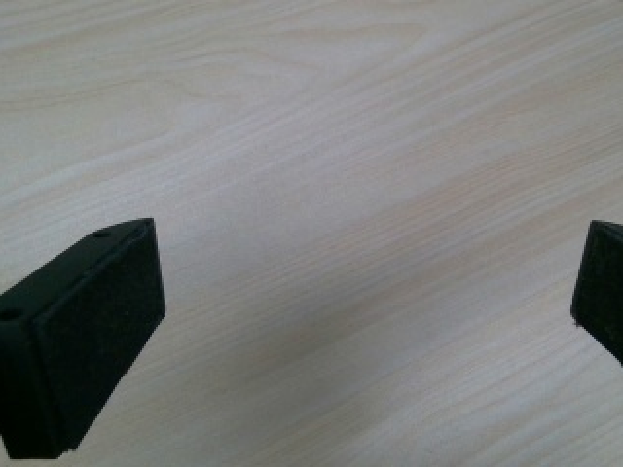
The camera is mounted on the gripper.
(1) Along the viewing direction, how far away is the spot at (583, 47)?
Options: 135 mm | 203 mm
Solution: 203 mm
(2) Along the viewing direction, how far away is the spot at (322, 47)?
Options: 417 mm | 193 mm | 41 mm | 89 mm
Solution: 193 mm
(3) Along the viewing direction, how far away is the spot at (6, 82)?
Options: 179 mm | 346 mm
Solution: 179 mm
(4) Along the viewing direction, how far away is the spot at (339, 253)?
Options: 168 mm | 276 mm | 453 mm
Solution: 168 mm
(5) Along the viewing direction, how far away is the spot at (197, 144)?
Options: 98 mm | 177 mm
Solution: 177 mm
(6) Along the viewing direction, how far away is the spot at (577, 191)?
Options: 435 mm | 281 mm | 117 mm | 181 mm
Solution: 181 mm
